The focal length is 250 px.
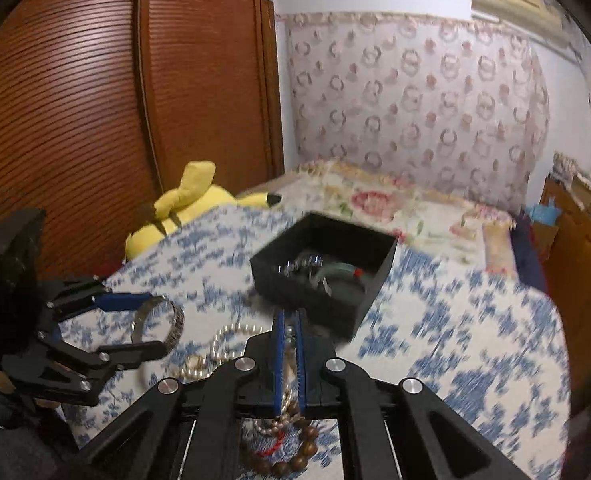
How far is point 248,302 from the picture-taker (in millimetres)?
286

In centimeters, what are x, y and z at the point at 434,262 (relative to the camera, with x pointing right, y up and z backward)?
(20.4, -3.0, -32.0)

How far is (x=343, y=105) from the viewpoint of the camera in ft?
6.21

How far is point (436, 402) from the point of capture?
5.5cm

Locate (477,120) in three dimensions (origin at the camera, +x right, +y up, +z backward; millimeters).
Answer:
(1408, 951, -1355)

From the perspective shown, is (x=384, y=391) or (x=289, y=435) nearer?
(x=384, y=391)

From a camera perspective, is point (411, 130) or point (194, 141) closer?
point (194, 141)

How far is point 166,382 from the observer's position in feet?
0.21

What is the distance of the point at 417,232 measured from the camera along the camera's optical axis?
91.0 cm

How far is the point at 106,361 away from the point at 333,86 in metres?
2.28

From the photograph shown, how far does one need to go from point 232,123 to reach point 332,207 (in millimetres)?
640

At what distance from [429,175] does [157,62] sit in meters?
2.02

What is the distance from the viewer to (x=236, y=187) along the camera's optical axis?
125.5 cm

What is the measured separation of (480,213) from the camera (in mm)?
1023

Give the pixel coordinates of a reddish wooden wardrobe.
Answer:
(71, 106)

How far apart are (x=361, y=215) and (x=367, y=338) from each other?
0.85 metres

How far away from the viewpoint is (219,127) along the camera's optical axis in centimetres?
103.4

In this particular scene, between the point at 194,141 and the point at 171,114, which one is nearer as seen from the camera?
the point at 171,114
